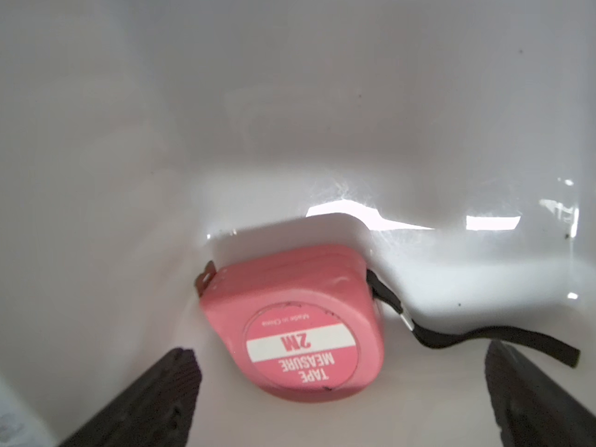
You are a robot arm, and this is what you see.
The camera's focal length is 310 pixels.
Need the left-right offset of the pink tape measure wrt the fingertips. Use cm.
left: 1.7 cm
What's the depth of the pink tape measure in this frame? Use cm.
roughly 10.6 cm
